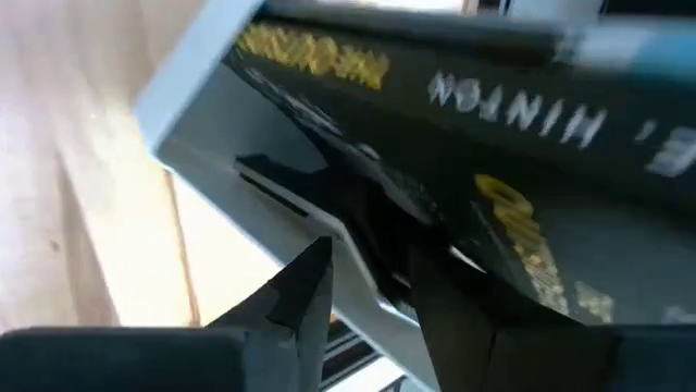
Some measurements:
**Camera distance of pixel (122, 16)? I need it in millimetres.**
159 millimetres

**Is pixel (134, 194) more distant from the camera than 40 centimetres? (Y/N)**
N

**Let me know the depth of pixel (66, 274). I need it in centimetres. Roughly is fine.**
19 centimetres

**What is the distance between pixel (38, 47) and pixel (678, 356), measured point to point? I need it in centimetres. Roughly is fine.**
21 centimetres

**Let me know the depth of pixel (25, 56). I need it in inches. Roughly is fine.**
6 inches

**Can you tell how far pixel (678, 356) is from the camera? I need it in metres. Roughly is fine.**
0.03 metres

